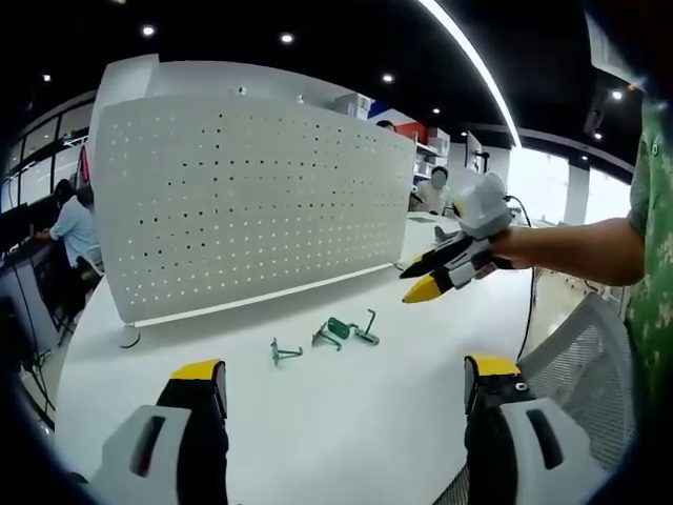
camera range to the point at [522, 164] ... 3684 mm.
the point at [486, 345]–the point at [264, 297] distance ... 428 mm.
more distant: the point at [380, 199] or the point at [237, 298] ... The point at [380, 199].
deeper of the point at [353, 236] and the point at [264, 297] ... The point at [353, 236].
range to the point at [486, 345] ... 313 mm.
